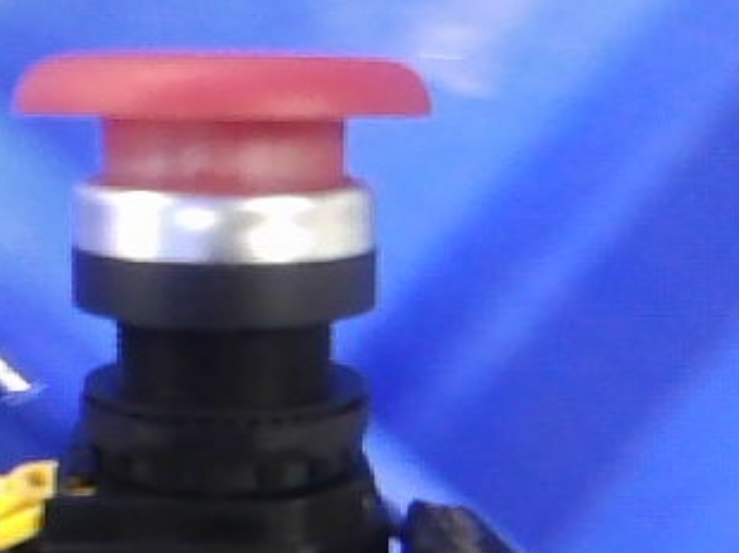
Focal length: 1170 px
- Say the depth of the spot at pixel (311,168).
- 10.4 centimetres
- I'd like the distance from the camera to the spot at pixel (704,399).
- 34.1 centimetres
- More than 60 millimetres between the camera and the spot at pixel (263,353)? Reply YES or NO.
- YES
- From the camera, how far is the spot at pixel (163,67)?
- 9.6 centimetres
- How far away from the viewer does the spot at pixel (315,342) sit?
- 11.0 centimetres
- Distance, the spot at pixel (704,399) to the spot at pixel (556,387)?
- 3.9 centimetres
